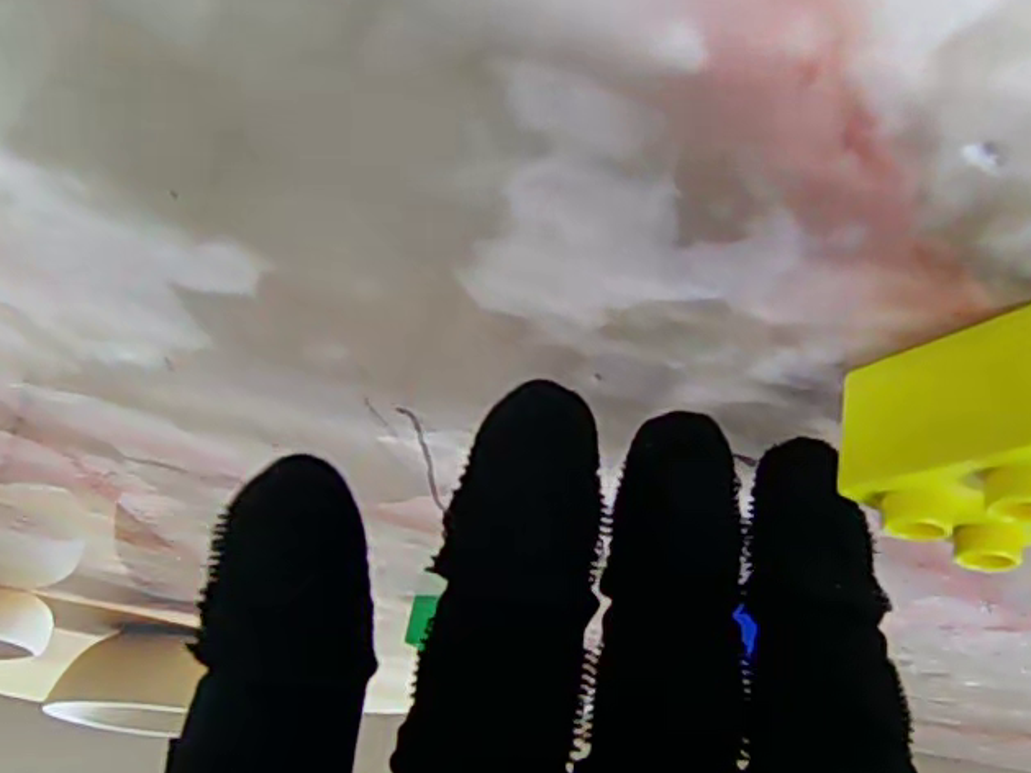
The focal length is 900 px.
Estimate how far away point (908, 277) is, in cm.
11.1
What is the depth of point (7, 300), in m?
0.160
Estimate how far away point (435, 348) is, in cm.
15.0
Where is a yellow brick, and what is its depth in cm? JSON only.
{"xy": [1012, 436], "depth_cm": 10.5}
